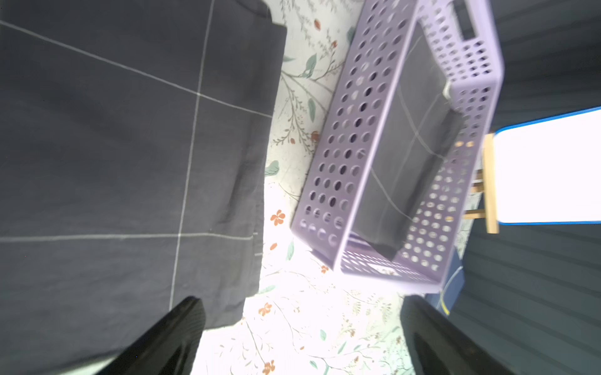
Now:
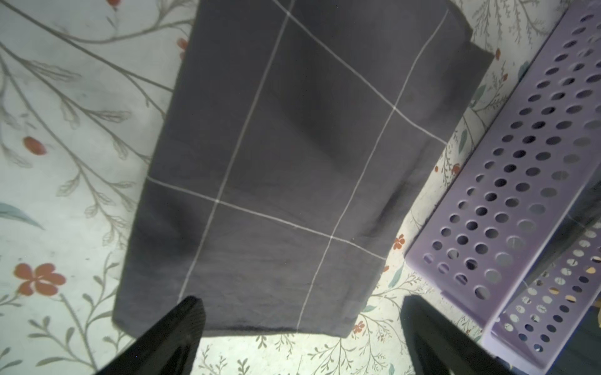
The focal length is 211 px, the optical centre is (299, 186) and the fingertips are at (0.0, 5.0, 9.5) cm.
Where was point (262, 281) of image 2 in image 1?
[99, 304]
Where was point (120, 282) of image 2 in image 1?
out of view
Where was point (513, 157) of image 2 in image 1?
[348, 114]
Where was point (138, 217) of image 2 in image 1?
out of view
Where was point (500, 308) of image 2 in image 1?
[341, 248]
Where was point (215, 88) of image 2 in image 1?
out of view
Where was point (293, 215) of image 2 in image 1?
[114, 227]
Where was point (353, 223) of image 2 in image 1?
[203, 214]
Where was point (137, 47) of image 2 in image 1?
out of view
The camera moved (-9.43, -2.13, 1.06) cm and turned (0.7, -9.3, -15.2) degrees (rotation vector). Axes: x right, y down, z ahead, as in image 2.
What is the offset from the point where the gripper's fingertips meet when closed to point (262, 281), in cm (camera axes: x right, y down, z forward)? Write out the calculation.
Same point in image 1: (99, 304)
Lens distortion: small
With the camera's turn undone = (99, 304) rotated by (-0.7, 9.3, 15.2) degrees = (135, 246)
Shift in x = 135 - 262 = -127 px
Pixels from centre = 135 - 299 = -164 px
Depth = (focal length * move right - pixels from centre * move ahead) / shift = (211 * (-9.43) - (-164) * 1.06) / (-127) = (-1989.73 - (-173.84)) / (-127) = -1815.89 / (-127) = 14.3 cm
Right of the camera ~ -2.5 cm
Down from the camera ~ 6.1 cm
Offset = (right, down, depth) - fingertips = (-2.5, 6.1, 14.3) - (0.0, 5.0, 9.5) = (-2.5, 1.1, 4.8) cm
Between the fingers? no
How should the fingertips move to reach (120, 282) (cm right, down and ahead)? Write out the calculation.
Same point in image 1: out of view, so can't triangulate
Depth ~ 12.0 cm
Right of the camera ~ -10.3 cm
Down from the camera ~ 5.1 cm
Offset = (right, down, depth) - fingertips = (-10.3, 5.1, 12.0) - (0.0, 5.0, 9.5) = (-10.3, 0.1, 2.5) cm
Between the fingers? no
